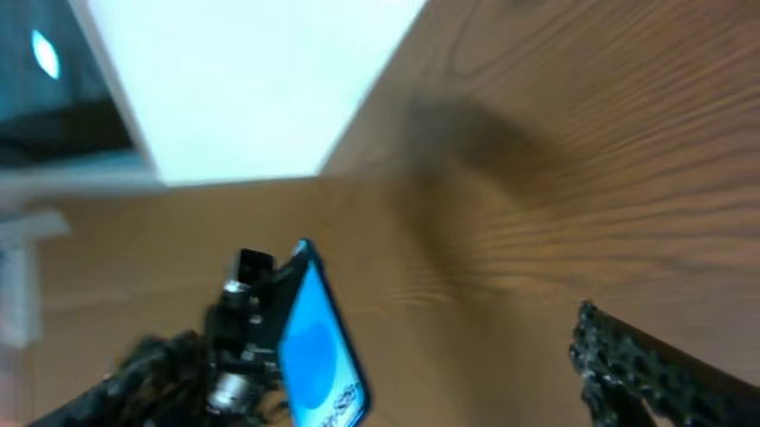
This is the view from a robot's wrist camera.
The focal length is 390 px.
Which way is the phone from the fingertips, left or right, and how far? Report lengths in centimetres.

left 3.6

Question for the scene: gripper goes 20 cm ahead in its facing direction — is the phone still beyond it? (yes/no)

no

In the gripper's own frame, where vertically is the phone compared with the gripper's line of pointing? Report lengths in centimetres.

down 13.2

